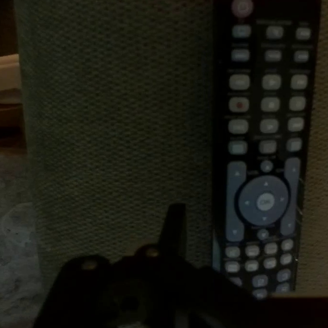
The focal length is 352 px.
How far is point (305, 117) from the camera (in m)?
0.168
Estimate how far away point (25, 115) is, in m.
0.218
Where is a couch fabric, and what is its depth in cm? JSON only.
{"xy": [119, 138], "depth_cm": 18.7}
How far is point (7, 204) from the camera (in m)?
0.312
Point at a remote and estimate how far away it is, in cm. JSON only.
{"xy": [263, 138], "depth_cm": 16.4}
